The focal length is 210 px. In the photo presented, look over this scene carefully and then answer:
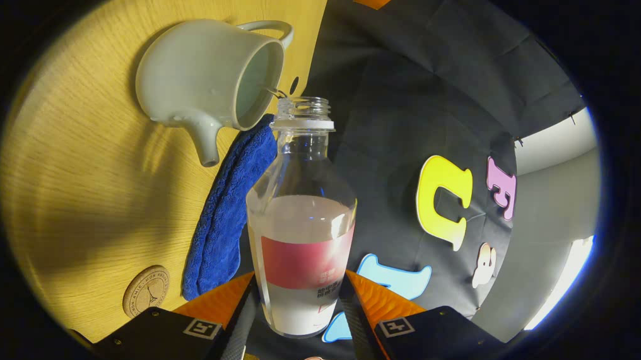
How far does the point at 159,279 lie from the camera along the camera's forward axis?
0.11 metres

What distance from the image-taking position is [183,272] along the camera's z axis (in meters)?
0.16

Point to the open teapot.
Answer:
(205, 81)

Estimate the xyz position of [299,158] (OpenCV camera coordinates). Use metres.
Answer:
(-0.010, -0.011, 0.093)

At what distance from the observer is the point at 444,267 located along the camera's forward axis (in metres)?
0.56

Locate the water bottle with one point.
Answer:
[301, 219]

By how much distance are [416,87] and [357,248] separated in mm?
667

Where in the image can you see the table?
(82,194)

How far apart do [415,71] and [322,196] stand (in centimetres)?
81.5

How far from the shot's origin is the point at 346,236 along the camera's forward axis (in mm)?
94

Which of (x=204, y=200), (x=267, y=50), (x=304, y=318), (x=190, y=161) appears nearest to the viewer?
(x=267, y=50)

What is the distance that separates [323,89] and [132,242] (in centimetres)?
63.4

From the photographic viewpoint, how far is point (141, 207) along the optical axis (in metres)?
0.09

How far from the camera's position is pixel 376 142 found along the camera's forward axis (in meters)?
0.59

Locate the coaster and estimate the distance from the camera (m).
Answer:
(146,290), 0.086 m

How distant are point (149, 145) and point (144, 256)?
0.290 ft

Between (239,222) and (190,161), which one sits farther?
(239,222)

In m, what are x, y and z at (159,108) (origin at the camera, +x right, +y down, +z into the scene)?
(-0.063, -0.034, 0.057)

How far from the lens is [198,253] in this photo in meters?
0.17

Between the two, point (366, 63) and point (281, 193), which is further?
point (366, 63)

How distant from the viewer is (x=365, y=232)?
0.53 meters
